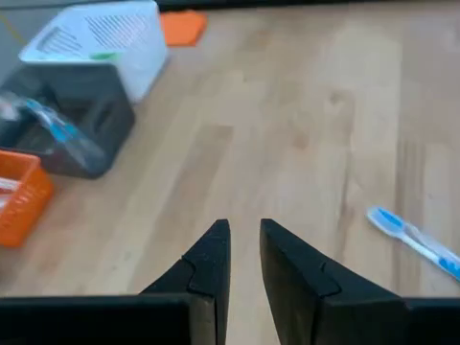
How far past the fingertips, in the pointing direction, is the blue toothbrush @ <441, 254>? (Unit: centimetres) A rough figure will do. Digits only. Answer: 13
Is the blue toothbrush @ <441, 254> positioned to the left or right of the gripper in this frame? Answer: right
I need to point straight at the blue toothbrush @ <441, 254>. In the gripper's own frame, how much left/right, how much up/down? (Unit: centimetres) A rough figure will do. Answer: 19 to the right / 10 down
